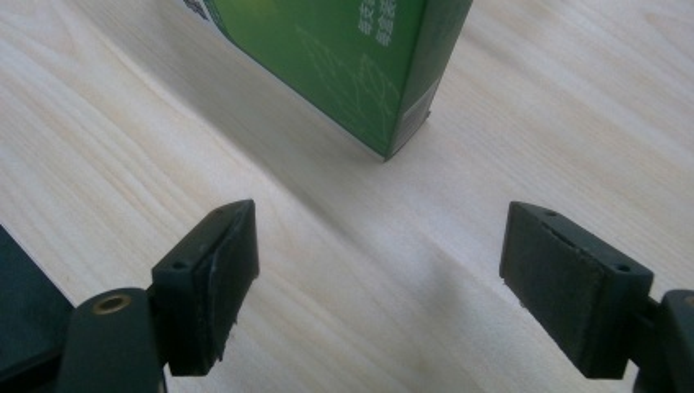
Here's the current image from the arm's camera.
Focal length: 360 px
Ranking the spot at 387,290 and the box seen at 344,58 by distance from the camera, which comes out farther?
That's the spot at 387,290.
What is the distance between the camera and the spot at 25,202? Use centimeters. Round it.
Roughly 14 cm.
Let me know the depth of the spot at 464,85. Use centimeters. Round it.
I'd say 15 cm.
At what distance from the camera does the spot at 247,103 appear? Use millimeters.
Roughly 151 mm.
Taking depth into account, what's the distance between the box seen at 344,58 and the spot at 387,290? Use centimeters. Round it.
Around 8 cm.
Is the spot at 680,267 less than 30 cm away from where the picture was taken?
yep
